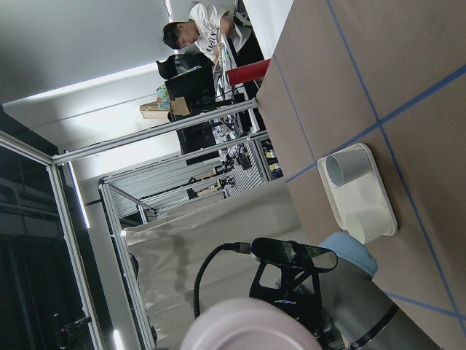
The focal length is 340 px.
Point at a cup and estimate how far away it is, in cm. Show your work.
Pixel: (346, 165)
Opposite edges: (327, 173), (367, 156)
Size in the image = √((367 − 327)² + (173 − 156)²) = 43 px
Physical size ≈ 9.6 cm
Distance from the camera = focal length × physical size ÷ size in the image = 340 × 9.6 ÷ 43 = 75.9 cm
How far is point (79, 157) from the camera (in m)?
1.436
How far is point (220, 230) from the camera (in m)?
2.004
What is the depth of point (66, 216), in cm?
136.8
